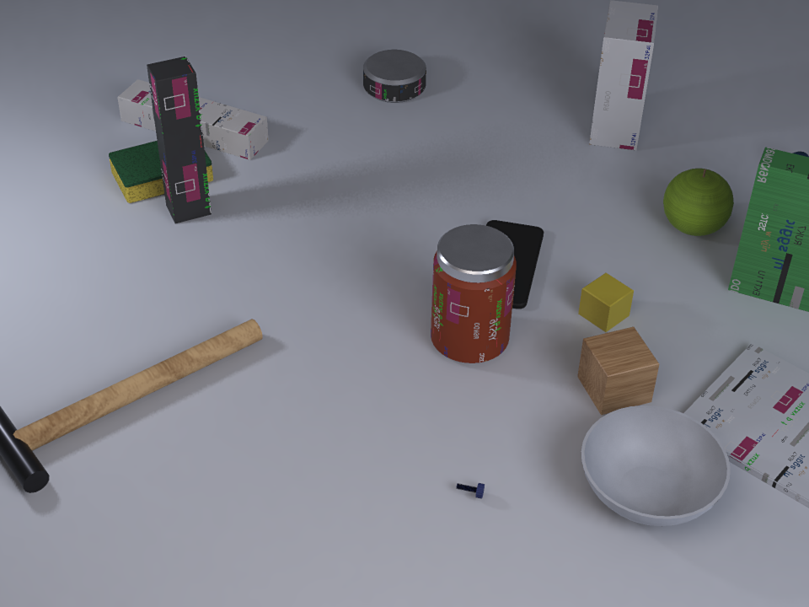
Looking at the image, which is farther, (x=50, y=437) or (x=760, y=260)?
(x=760, y=260)

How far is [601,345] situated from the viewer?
4.363ft

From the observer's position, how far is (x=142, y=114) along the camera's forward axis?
1681 mm

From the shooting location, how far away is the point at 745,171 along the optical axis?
1647 millimetres

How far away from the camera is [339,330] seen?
1.423 m

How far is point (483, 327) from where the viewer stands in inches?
53.03

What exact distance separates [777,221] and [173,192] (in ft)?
2.236

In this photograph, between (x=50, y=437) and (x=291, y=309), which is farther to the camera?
(x=291, y=309)

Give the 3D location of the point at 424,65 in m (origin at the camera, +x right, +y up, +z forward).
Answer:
(0.027, 0.320, 1.755)

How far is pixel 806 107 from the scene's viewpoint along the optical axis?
1754mm

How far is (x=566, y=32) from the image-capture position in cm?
188.7

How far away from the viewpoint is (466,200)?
1.596m

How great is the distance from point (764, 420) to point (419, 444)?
351mm

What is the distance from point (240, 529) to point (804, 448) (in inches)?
22.02

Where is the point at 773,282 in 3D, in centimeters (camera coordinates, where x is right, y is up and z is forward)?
(40.9, 2.4, 144.8)

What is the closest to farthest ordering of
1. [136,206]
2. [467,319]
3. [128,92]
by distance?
[467,319] → [136,206] → [128,92]

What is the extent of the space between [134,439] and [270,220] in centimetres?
36.6
